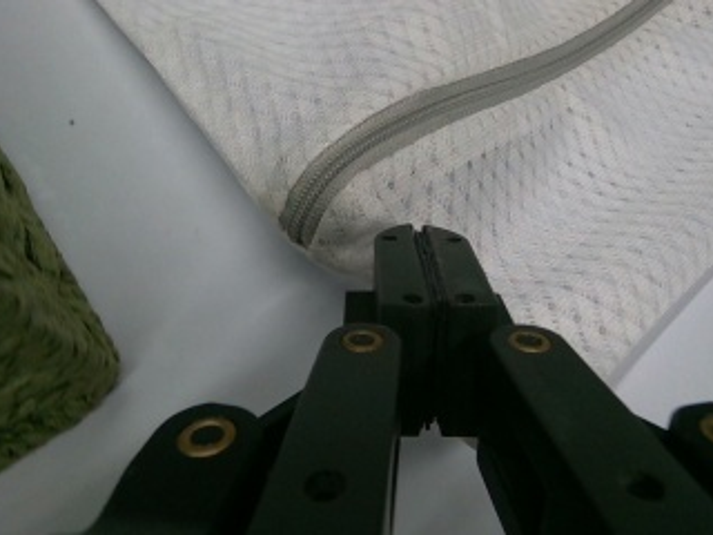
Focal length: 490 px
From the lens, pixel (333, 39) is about 15.5cm away.
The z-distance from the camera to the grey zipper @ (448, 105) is 14.3cm.
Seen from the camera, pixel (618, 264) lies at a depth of 12.6cm.
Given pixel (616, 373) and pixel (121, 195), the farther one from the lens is pixel (121, 195).
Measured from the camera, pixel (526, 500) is 6.5cm away.
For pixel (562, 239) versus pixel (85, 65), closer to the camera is pixel (562, 239).
